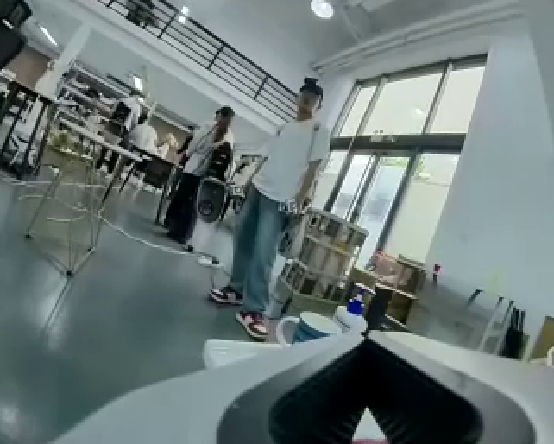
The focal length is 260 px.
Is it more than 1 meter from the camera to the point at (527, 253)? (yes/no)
yes
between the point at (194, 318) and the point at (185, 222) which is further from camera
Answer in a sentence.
Measured from the camera, the farther of the point at (194, 318) and the point at (185, 222) is the point at (185, 222).
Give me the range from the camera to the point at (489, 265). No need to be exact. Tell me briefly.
The depth at the point at (489, 265) is 2.1 meters.
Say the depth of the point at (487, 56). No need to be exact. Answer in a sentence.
In camera coordinates, the point at (487, 56) has a depth of 2.8 meters.
